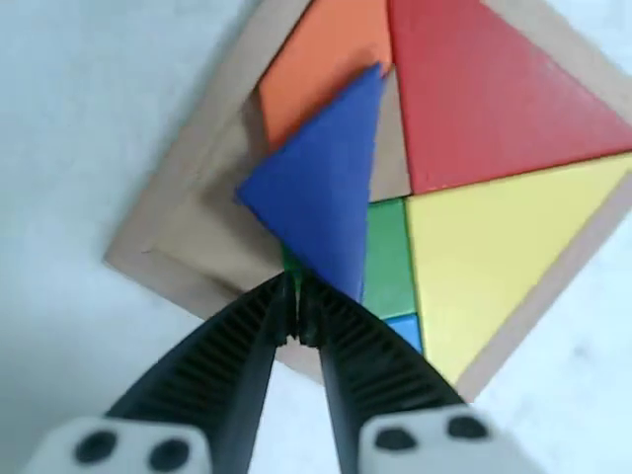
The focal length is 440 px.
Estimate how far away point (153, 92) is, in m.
0.119
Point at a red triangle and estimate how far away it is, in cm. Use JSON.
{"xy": [492, 111], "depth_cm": 11.9}
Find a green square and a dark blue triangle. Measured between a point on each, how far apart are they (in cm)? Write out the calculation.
Green square: at (389, 285), depth ≈ 12.6 cm
Dark blue triangle: at (308, 192), depth ≈ 11.4 cm
Gap across the image ≈ 3.4 cm
Depth gap = 12.6 - 11.4 = 1.2 cm
Distance = √(gap across the image² + depth gap²) = √(3.4² + 1.2²) = 3.6 cm
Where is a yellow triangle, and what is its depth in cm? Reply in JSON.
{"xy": [486, 239], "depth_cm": 12.6}
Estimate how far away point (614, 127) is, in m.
0.122
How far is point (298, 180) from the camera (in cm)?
11.4
